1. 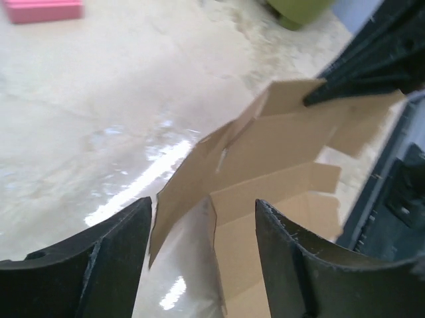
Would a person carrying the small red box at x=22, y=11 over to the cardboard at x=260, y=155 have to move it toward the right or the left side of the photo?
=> right
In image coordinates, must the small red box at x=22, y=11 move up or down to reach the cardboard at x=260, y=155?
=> down
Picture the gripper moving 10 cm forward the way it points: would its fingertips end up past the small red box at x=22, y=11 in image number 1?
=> no
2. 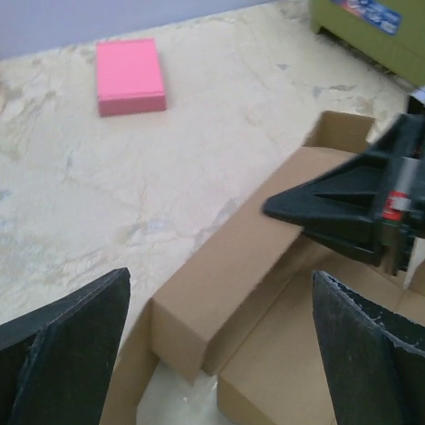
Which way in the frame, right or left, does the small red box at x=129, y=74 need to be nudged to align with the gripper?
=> right
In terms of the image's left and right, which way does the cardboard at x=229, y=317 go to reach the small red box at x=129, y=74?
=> left
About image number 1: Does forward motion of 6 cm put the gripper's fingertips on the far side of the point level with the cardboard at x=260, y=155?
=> no
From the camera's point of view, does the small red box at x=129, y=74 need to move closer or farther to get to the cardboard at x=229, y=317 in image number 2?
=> closer
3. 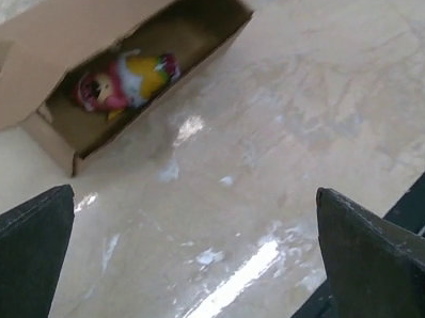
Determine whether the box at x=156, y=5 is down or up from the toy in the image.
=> up
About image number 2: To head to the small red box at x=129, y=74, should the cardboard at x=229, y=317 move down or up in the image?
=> up
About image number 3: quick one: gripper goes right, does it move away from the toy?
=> yes
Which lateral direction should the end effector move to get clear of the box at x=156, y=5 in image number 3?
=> right
